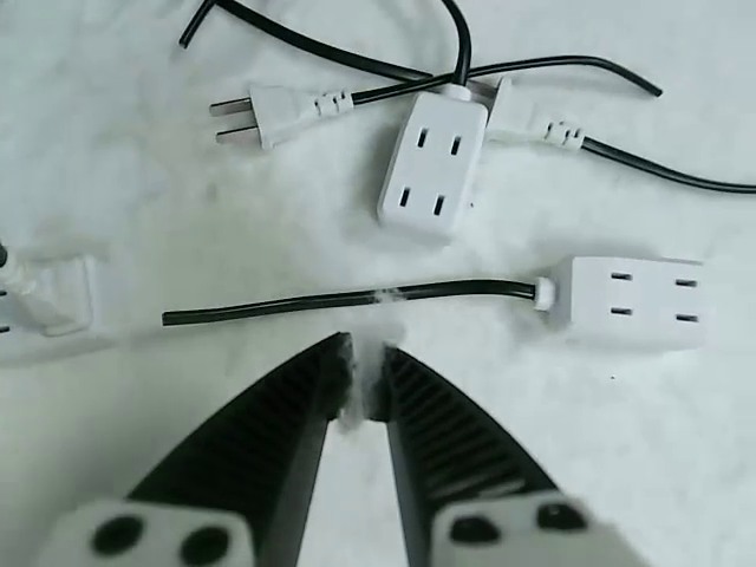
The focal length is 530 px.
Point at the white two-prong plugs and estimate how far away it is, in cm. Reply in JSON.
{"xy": [278, 115], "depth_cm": 20.0}
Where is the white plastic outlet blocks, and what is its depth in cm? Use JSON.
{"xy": [431, 163], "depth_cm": 18.2}
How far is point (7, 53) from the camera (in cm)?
20.9
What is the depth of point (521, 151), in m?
0.209
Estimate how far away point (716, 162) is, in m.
0.212
